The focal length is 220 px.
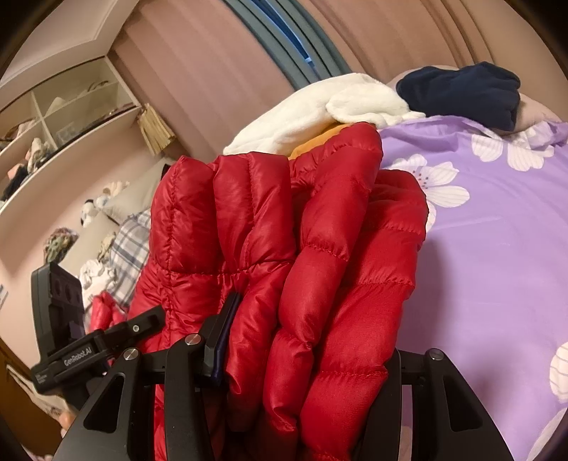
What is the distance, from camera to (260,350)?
0.08 metres

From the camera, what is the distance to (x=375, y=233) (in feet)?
0.29

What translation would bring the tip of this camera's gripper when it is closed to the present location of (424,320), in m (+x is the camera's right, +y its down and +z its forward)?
(0.102, 0.019, 0.000)

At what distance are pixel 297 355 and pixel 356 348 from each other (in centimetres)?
2.0

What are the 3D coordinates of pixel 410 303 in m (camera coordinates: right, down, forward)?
(0.100, 0.046, 0.147)

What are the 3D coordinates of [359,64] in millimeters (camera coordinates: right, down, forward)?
(399, -926, 801)

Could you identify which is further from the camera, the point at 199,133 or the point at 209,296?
the point at 199,133

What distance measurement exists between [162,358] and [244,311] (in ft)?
0.14

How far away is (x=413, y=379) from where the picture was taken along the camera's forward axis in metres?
0.07

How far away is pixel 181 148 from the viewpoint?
1.59 m

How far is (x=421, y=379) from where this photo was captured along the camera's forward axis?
62 mm

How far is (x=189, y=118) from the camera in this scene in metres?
1.36

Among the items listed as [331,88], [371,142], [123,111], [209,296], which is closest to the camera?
[371,142]

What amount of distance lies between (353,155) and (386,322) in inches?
2.86

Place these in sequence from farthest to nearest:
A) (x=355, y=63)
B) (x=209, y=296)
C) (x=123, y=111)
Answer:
(x=123, y=111) → (x=355, y=63) → (x=209, y=296)

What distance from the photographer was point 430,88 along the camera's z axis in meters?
0.26

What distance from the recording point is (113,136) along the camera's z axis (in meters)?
1.26

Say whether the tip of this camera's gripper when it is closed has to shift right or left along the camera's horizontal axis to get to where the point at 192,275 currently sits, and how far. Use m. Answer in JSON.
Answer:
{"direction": "left", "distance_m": 0.053}

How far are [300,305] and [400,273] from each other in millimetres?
40

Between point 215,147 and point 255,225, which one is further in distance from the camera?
point 215,147

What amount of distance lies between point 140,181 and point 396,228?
1.69 meters

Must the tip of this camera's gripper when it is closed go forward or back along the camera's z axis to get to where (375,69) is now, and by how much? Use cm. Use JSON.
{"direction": "forward", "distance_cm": 66.4}

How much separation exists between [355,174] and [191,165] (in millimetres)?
87

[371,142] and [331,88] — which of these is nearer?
[371,142]

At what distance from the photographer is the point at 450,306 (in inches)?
4.81

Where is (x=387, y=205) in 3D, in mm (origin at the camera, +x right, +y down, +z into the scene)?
(50, -18, 95)

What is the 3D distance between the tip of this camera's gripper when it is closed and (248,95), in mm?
1412
